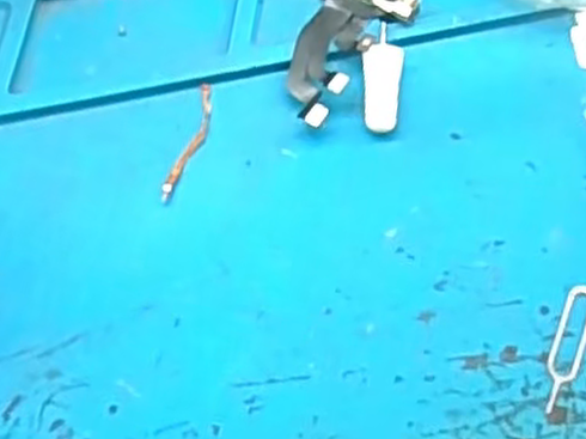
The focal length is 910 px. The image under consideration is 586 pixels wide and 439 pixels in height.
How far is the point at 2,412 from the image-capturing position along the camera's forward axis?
228 millimetres

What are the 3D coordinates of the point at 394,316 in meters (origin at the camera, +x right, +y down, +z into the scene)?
(0.026, 0.024, 0.233)

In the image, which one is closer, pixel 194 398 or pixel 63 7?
pixel 194 398

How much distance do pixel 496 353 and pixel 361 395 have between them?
0.035 metres

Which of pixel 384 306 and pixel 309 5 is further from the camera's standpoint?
pixel 309 5

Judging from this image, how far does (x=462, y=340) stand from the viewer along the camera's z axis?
23.1cm

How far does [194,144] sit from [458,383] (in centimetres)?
9.2

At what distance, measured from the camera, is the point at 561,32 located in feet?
0.836

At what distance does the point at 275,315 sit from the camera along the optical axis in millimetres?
234

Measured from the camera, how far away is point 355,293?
235mm

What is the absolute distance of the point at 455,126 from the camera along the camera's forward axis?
247 millimetres

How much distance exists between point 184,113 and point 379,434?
9.8 centimetres

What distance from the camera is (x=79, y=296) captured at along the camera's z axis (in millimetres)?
235

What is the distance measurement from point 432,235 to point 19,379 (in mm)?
108

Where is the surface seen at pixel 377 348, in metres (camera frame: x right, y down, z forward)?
(0.021, 0.032, 0.231)

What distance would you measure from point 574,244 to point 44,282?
0.446ft

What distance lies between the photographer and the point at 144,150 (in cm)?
24.6

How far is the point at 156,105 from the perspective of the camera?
250 mm

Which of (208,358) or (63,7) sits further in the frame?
(63,7)

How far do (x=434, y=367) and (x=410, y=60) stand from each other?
0.084 m

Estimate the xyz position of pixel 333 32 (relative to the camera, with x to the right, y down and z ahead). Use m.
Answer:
(0.011, -0.052, 0.252)
